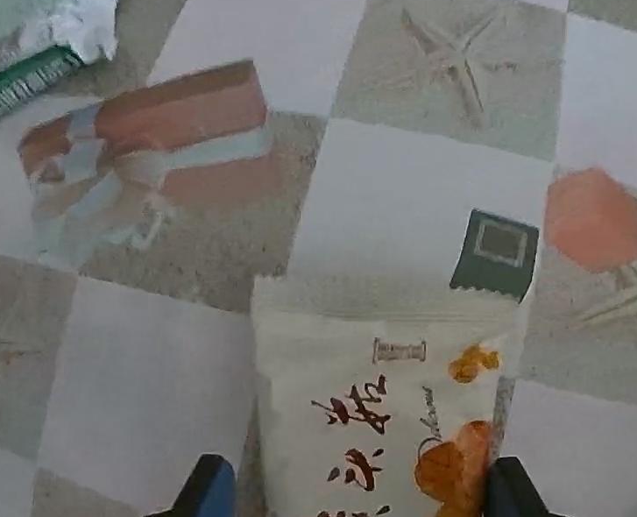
* **closer to camera (the mint-green packet at pixel <38, 35> vs the white snack packet at pixel <385, 452>):** white snack packet
* **depth gap the point at <548, 168> vs the point at <617, 515> (centimetres):** 2.7
* **viewer distance to the point at <73, 487> (centimetres):** 14.2
* **the point at <154, 289> camera range (centimetres):** 15.3
* **depth to the point at <48, 342> (centimetres):** 15.5
* **camera-to-point at <571, 275> distance (centimetres):** 13.5
* **distance camera to the point at <98, 169> (centimetres):** 16.7
